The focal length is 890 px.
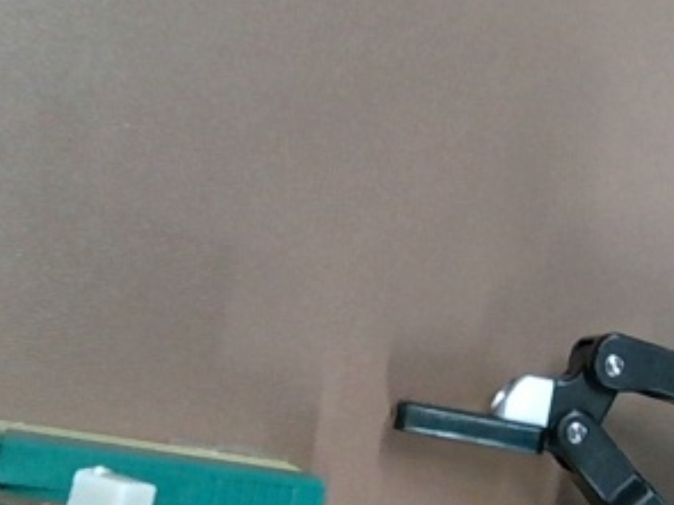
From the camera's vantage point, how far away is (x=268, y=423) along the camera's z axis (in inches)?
8.94

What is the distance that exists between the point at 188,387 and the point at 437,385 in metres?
0.068

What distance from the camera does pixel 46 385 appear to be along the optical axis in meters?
0.211

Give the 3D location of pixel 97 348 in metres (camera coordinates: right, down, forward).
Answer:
(-0.055, 0.023, 0.215)

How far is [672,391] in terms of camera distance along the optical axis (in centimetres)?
21.0

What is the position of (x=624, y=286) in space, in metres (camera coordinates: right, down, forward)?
(0.090, 0.011, 0.269)

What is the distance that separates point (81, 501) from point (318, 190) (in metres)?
0.105

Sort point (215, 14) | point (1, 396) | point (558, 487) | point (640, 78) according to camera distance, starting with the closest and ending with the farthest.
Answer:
point (1, 396) < point (215, 14) < point (558, 487) < point (640, 78)

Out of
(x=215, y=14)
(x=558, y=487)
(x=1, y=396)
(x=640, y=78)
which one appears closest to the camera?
(x=1, y=396)

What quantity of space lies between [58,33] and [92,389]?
0.270 ft

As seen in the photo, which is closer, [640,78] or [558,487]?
[558,487]

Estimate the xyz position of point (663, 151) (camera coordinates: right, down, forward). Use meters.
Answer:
(0.106, -0.033, 0.278)

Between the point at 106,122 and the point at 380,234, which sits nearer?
the point at 106,122

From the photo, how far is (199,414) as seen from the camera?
8.73 inches

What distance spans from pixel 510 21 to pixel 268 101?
7.9 centimetres

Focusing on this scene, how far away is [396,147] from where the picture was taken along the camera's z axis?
0.246 m

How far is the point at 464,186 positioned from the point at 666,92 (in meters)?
0.083

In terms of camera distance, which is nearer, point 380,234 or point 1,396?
point 1,396

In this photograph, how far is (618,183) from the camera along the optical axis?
10.65 inches

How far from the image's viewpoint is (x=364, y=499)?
234 mm

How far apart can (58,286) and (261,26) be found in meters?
0.082

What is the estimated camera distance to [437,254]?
0.811ft

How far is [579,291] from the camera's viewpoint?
0.263m
